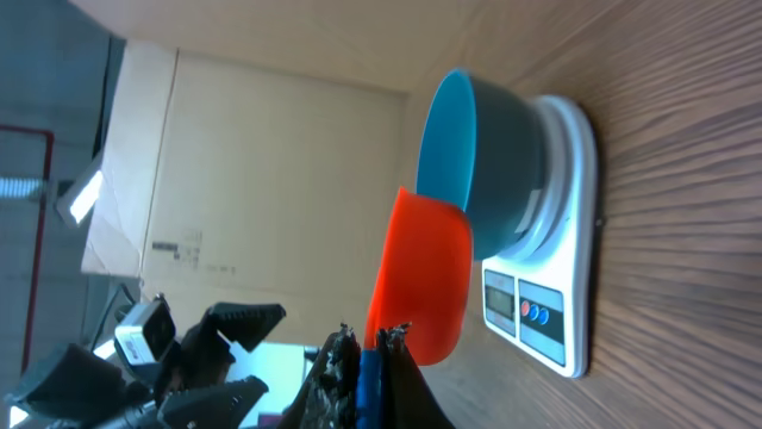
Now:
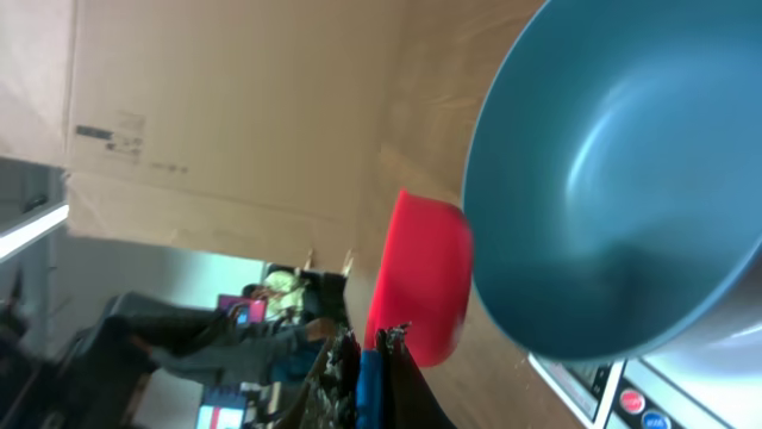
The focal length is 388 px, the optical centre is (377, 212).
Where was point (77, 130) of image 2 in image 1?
[153, 245]
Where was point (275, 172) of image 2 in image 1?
[307, 262]
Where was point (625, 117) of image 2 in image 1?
hidden
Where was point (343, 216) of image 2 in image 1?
[368, 295]
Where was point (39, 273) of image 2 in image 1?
hidden
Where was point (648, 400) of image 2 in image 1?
[528, 301]
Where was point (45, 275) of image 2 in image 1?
hidden
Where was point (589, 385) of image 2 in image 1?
[509, 314]
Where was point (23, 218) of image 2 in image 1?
hidden
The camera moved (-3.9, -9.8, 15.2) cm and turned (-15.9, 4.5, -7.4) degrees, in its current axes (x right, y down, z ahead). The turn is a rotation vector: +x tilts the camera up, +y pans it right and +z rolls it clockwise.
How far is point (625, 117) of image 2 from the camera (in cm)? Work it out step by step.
In image 1: hidden, so can't triangulate
Depth: about 20.7 cm
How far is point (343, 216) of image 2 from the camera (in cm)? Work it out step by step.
In image 1: (368, 295)
Lens distortion: small
Without the rotation = (368, 295) rotated by (15.9, -4.5, 7.4) degrees = (334, 183)
Disparity in y = 183 - 216 = -33 px
Pixels from centre = 183 - 212 = -29 px
Depth = (focal length * move down - pixels from centre * move ahead) / disparity = (388 * (-9.8) - (-29) * 15.2) / (-33) = (-3802.4 - (-440.8)) / (-33) = -3361.6 / (-33) = 101.9 cm
